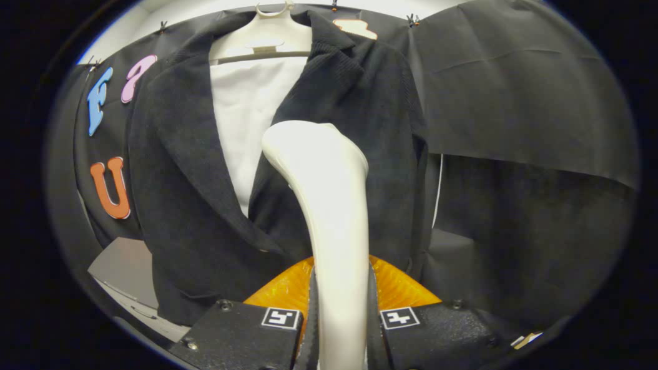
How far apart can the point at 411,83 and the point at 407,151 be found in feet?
0.342

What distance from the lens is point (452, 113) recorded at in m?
0.570

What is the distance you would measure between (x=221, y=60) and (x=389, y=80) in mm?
198

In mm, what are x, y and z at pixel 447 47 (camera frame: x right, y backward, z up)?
(439, -480, 603)

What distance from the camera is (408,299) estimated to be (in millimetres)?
78

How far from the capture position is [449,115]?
58.2cm

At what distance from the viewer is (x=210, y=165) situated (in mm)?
152

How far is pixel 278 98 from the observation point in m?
0.173

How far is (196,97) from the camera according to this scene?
0.142 m

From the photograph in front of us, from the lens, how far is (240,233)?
158mm

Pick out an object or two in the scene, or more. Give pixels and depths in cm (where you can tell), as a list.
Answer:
- dark corduroy jacket [190, 186]: 14.9 cm
- grey board [122, 264]
- white hanger [268, 27]
- white garment steamer [326, 199]: 12.1 cm
- white inner panel [246, 118]: 17.1 cm

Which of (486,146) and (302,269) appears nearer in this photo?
(302,269)

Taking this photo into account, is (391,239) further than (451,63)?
No

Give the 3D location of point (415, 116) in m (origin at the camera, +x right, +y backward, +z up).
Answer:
(0.099, -0.205, 0.091)

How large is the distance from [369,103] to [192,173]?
185 millimetres

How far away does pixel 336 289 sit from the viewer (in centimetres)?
9.9

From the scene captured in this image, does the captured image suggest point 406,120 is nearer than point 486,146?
Yes

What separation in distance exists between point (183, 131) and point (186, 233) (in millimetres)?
106
